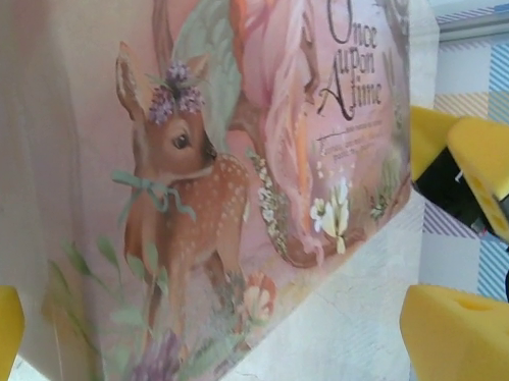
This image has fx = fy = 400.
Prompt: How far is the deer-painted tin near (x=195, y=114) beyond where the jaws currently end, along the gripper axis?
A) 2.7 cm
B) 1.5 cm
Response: A

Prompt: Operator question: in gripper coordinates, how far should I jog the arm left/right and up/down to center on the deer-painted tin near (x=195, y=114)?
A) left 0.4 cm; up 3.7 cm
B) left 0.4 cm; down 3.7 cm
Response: A

